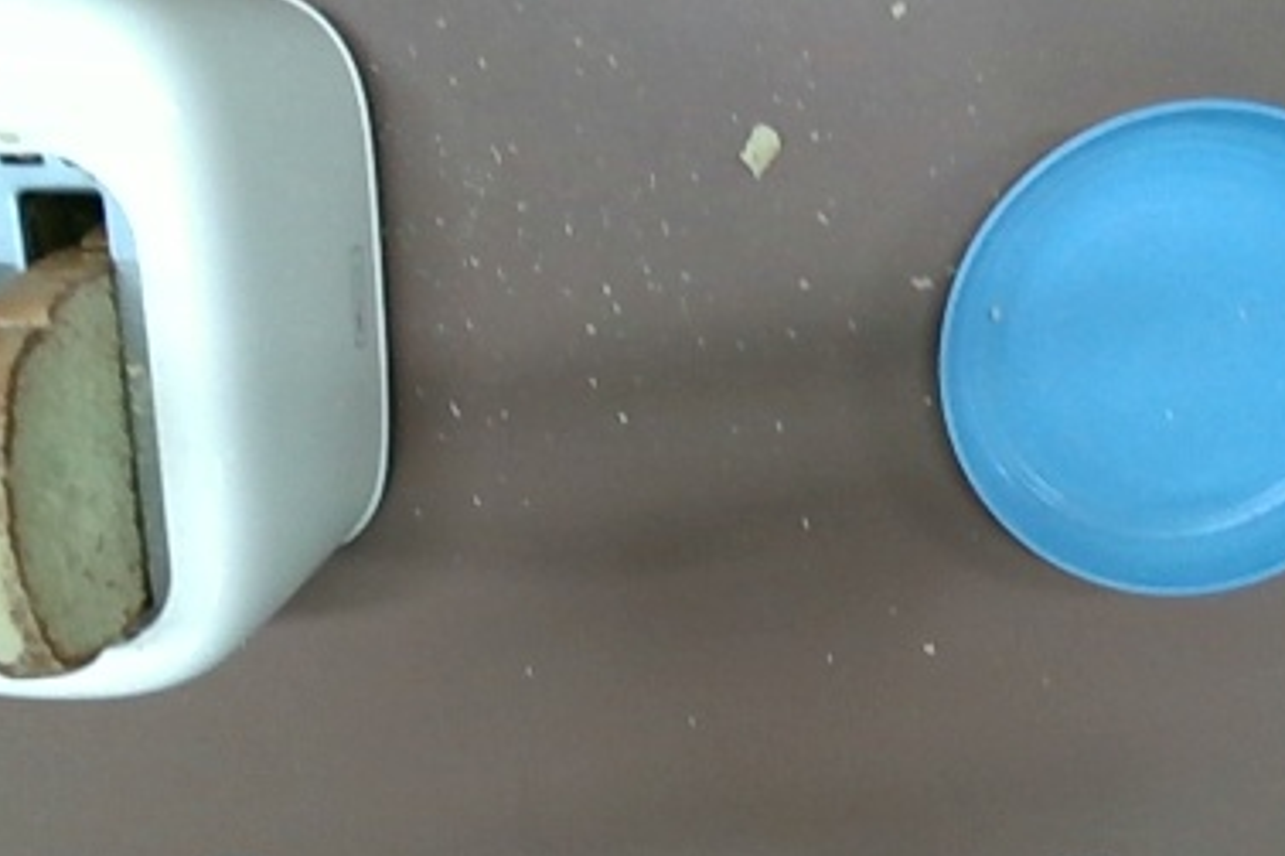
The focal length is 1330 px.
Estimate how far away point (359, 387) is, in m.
0.506
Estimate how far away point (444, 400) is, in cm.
55.2
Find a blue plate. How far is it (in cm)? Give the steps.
Location: (1194, 335)
Opposite edges: (1192, 104), (1192, 591)
Apparent size = 591 − 104 = 487 px
True size ≈ 19.8 cm
Distance = focal length × true size / apparent size = 1330 × 19.8 / 487 = 54.1 cm
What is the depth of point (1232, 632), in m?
0.572
